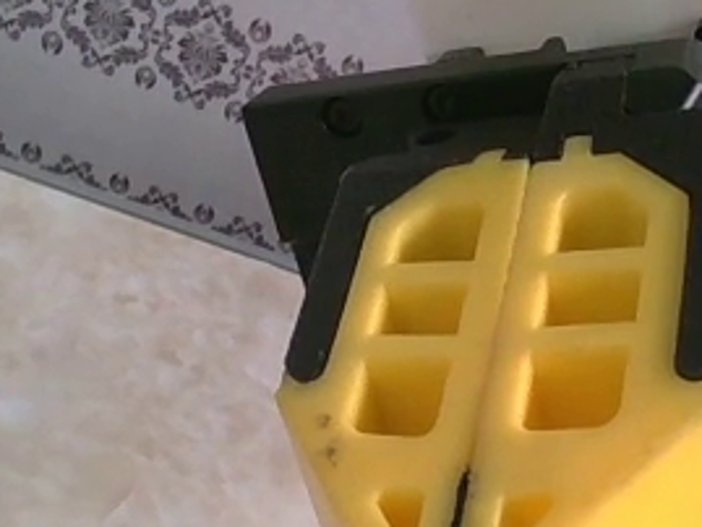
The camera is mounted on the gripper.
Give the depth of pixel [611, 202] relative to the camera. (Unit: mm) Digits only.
118
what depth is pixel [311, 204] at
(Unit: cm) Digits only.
16.4
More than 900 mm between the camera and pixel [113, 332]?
No.
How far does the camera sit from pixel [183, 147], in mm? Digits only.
697
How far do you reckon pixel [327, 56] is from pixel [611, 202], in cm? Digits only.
55.4
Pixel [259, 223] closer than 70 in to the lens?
Yes.
